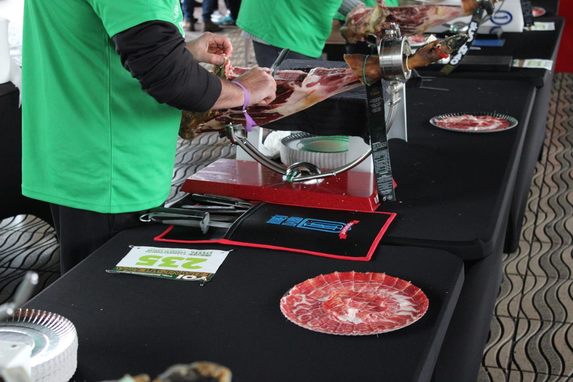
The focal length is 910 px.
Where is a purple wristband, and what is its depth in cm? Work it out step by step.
Location: (244, 109)
Edges: (240, 84), (251, 131)
Size in the image = sqrt((251 - 240)**2 + (131 - 84)**2) = 48 px
Real size ~ 11.2 cm
Distance from the camera = focal length * real size / size in the image = 910 * 11.2 / 48 = 212.3 cm
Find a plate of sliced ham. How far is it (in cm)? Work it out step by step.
Location: (353, 304)
Edges: (280, 304), (427, 303)
Size in the image = sqrt((427 - 280)**2 + (304 - 303)**2) = 147 px
Real size ~ 27.6 cm
Distance from the camera = focal length * real size / size in the image = 910 * 27.6 / 147 = 170.9 cm
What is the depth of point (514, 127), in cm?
267.7
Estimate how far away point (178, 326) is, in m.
1.684
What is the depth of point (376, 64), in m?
1.969
